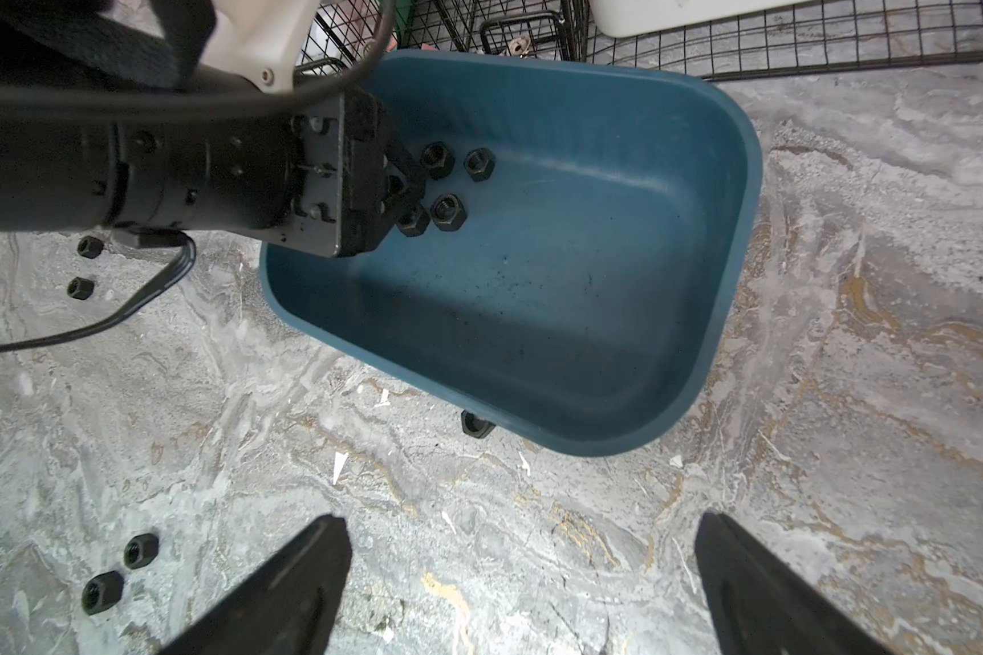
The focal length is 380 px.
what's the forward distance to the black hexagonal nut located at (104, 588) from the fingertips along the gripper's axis 9.4 cm
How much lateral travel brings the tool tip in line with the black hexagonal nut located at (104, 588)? left by 29.5 cm
